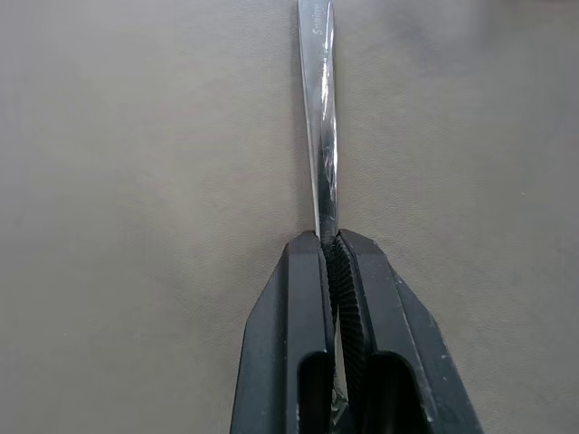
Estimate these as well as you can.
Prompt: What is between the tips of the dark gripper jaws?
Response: a slim shiny metal utensil

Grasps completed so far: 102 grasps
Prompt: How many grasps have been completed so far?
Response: 102 grasps

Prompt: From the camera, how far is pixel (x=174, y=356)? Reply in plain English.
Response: Somewhere near 9.8 cm.

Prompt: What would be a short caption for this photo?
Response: Black gripper holding a metal utensil

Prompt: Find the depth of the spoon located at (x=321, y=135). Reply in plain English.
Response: 10.8 cm from the camera.

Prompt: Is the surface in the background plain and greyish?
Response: yes

